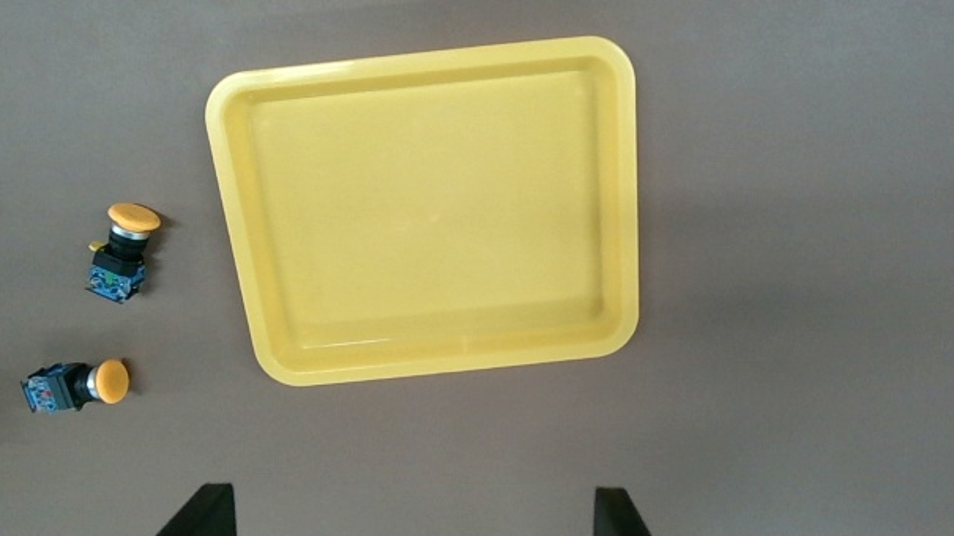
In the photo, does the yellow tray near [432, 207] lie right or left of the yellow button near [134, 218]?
right
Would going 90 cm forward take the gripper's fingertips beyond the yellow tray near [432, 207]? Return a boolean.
True
